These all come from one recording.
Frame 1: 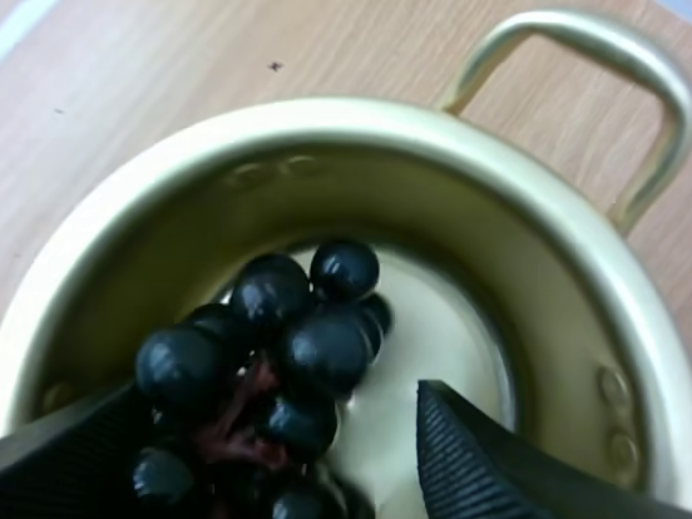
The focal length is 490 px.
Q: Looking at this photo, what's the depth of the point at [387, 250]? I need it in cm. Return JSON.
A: {"answer_cm": 17.9}
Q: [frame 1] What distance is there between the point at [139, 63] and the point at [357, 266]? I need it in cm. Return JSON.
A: {"answer_cm": 14.7}
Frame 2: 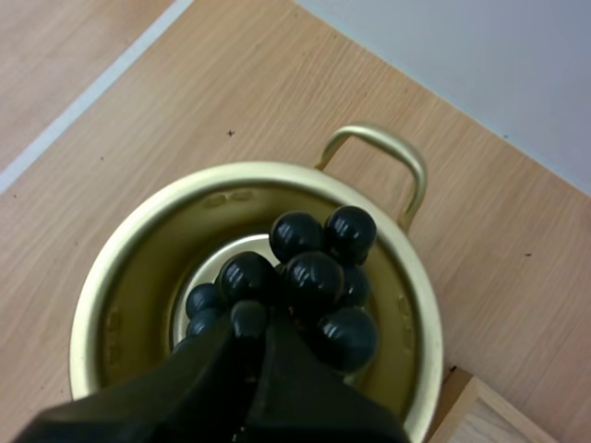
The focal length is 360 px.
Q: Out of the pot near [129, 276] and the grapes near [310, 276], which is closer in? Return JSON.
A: {"answer": "grapes"}
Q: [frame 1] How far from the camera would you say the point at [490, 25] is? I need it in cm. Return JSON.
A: {"answer_cm": 20.2}
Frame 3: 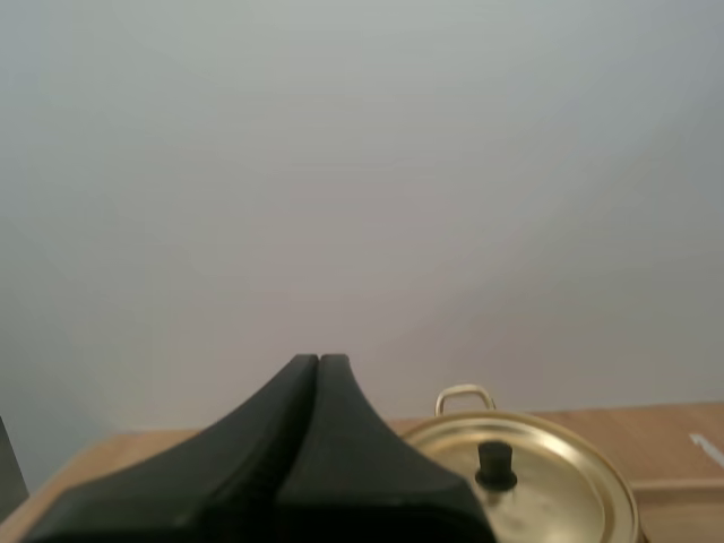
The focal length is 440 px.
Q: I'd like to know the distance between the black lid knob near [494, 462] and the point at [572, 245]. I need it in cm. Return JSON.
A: {"answer_cm": 26.6}
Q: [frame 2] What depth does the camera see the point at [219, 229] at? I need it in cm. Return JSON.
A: {"answer_cm": 20.7}
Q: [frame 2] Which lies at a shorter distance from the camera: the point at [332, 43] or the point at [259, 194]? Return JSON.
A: {"answer": "point at [259, 194]"}
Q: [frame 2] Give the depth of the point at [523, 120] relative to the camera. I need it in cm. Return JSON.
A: {"answer_cm": 25.5}
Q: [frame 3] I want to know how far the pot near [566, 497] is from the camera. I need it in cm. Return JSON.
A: {"answer_cm": 28.8}
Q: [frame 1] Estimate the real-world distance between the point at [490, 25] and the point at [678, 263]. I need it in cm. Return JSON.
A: {"answer_cm": 11.9}
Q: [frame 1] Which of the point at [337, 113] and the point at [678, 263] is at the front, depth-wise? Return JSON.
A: {"answer": "point at [337, 113]"}
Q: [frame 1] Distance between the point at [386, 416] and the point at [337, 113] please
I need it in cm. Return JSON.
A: {"answer_cm": 11.1}
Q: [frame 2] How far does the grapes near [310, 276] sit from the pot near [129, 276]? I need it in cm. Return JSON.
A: {"answer_cm": 10.7}
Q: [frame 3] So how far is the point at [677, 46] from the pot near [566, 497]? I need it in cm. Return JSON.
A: {"answer_cm": 41.3}
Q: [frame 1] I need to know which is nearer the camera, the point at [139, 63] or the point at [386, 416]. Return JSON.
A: {"answer": "point at [386, 416]"}
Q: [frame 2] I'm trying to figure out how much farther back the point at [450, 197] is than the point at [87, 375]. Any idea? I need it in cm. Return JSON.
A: {"answer_cm": 8.8}
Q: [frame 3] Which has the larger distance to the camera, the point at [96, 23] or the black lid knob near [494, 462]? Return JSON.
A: {"answer": "point at [96, 23]"}
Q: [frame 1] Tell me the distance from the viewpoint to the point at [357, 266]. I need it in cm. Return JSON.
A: {"answer_cm": 13.1}
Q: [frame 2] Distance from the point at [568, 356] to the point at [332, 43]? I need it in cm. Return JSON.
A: {"answer_cm": 26.9}
